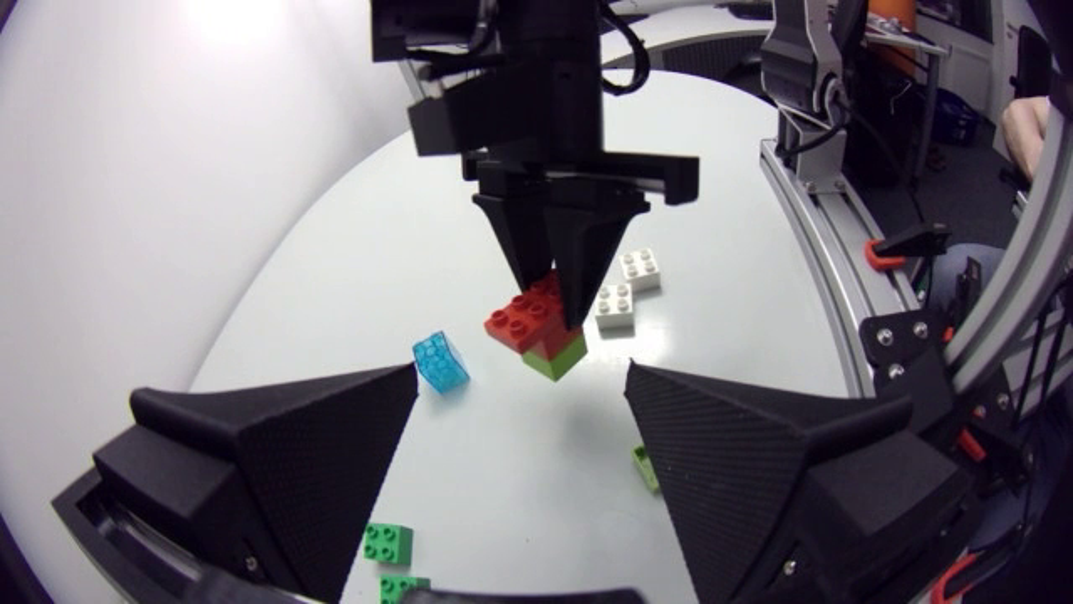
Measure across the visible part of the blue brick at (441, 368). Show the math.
True size: about 4.7 cm
Edge pixels: (426, 340), (452, 387)
Size in the image = sqrt((452 - 426)^2 + (387 - 340)^2) = 54 px
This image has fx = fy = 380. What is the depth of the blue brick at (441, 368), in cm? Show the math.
Distance from the camera = focal length * true size / size in the image = 380 * 4.7 / 54 = 33.1 cm
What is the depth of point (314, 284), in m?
0.528
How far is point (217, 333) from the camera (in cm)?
55.6
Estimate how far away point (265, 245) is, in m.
0.687
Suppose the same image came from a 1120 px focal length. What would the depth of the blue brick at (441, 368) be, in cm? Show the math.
Distance from the camera = focal length * true size / size in the image = 1120 * 4.7 / 54 = 97.5 cm
